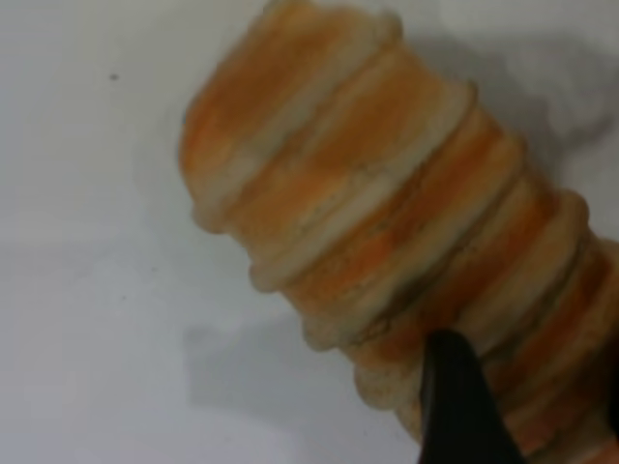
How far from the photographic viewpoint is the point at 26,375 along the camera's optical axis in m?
0.178

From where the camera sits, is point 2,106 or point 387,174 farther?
point 2,106

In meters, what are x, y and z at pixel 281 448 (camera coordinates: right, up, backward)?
(-0.010, -0.062, -0.176)

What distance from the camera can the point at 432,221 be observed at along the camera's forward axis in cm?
11.8

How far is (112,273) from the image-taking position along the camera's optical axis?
0.170 metres

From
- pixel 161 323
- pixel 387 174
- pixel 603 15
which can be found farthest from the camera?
pixel 161 323

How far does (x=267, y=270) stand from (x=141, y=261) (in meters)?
0.060

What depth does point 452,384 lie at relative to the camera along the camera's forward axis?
0.327 feet

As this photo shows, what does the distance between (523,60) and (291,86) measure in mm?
67

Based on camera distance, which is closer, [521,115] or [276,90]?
[276,90]

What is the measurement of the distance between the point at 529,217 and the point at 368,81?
0.043 meters

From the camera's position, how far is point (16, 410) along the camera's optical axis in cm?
18.0

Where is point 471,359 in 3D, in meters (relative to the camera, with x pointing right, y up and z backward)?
(0.028, -0.022, -0.109)

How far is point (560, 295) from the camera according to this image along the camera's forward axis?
0.405 feet

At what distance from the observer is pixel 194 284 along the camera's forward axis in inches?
6.65

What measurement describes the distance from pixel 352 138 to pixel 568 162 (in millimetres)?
69

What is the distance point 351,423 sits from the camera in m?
0.173

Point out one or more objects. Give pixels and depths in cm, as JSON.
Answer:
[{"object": "bread", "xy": [387, 223], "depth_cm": 11.8}]
